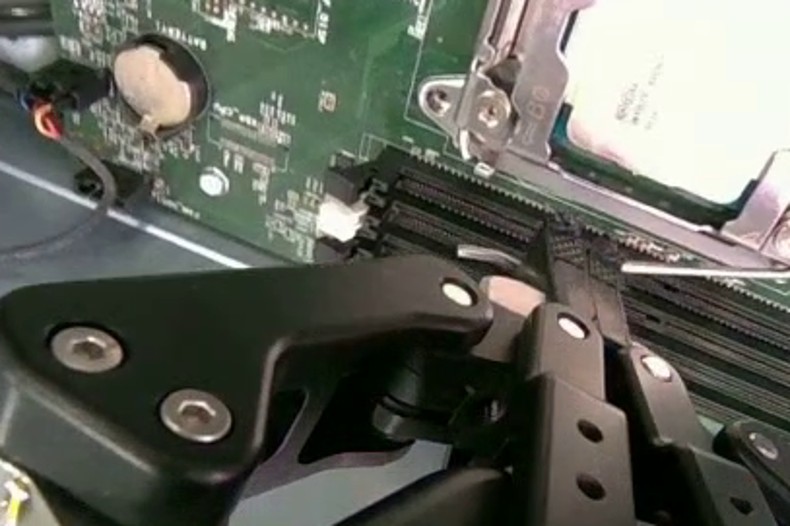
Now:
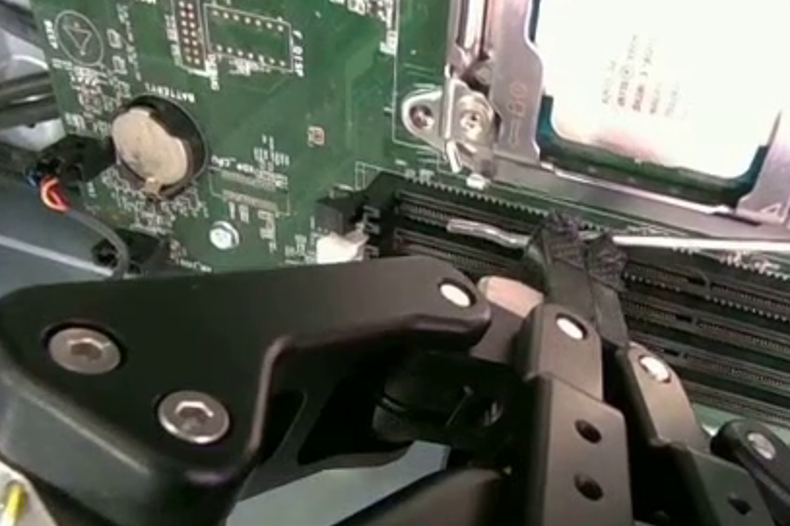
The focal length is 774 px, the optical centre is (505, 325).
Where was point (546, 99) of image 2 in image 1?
[565, 107]
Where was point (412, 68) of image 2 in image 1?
[435, 54]
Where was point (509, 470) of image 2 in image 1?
on the gripper
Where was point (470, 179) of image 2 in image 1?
[477, 167]
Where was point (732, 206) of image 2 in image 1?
[717, 228]
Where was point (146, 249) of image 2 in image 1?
[130, 184]
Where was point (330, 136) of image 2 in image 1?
[342, 104]
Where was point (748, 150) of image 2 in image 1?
[740, 181]
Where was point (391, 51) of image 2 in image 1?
[418, 35]
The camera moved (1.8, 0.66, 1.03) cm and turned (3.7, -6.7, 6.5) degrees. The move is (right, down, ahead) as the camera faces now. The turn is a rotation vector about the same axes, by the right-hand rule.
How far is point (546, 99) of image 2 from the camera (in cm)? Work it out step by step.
Match in image 1: (565, 107)
Lens distortion: small
Corrected for the turn = (565, 107) rotated by (-3.7, 6.7, -6.5) degrees = (633, 147)
Shift in x = 633 - 546 = 87 px
Pixels from centre = 633 - 505 = 128 px
Depth = (focal length · move right - pixels from centre · move ahead) / shift = (774 · 1.8 - 128 · 1.03) / 87 = (1393.2 - 131.84) / 87 = 1261.36 / 87 = 14.5 cm
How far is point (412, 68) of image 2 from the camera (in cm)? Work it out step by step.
Match in image 1: (435, 54)
Lens distortion: small
Corrected for the turn = (435, 54) rotated by (-3.7, 6.7, -6.5) degrees = (499, 115)
Shift in x = 499 - 412 = 87 px
Pixels from centre = 499 - 505 = -6 px
Depth = (focal length · move right - pixels from centre · move ahead) / shift = (774 · 1.8 - (-6) · 1.03) / 87 = (1393.2 - (-6.18)) / 87 = 1399.38 / 87 = 16.1 cm
